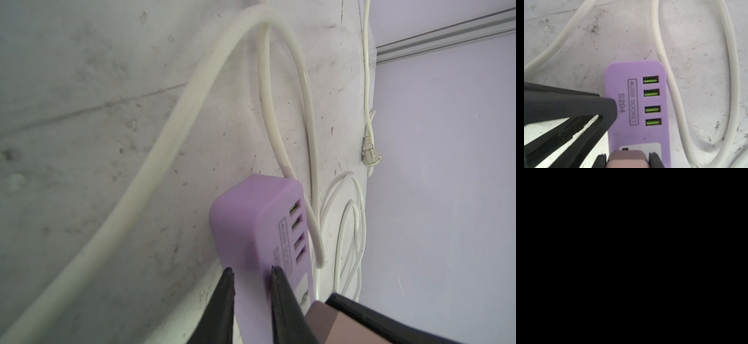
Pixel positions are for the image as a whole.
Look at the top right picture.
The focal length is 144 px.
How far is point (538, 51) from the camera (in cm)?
13.5
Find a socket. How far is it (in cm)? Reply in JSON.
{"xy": [634, 111], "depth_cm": 11.2}
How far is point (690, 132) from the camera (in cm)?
14.8
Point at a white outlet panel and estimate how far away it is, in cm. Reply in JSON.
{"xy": [655, 147], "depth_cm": 11.4}
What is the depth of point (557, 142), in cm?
9.9
